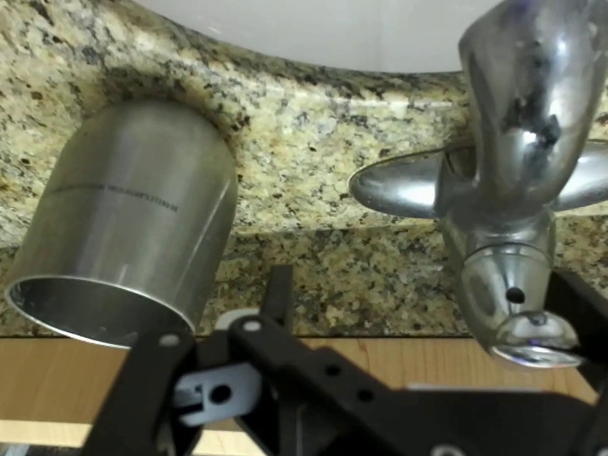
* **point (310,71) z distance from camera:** 9 in
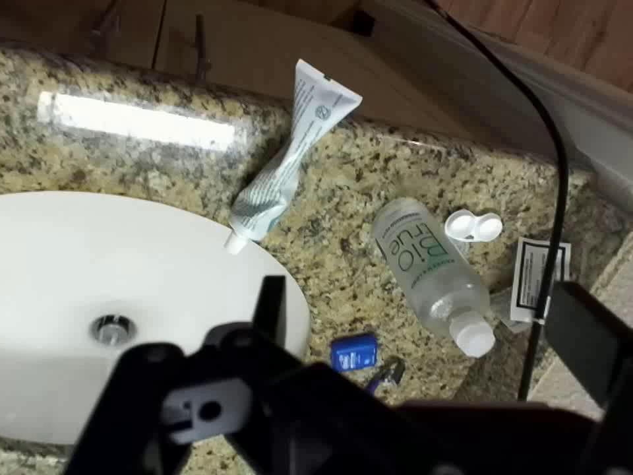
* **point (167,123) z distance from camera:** 14 in
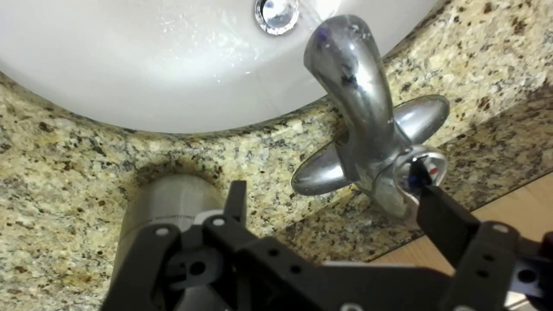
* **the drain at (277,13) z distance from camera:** 9 in
